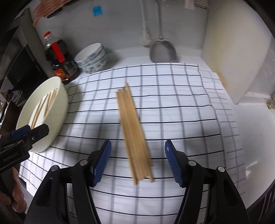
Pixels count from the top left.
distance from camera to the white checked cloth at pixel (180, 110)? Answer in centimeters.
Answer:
23.5
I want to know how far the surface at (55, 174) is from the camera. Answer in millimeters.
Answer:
53
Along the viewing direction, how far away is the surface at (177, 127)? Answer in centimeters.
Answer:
21.6
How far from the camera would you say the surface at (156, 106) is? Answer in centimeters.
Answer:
25.0
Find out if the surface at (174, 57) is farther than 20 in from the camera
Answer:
No.
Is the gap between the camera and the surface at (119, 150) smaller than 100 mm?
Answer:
No.
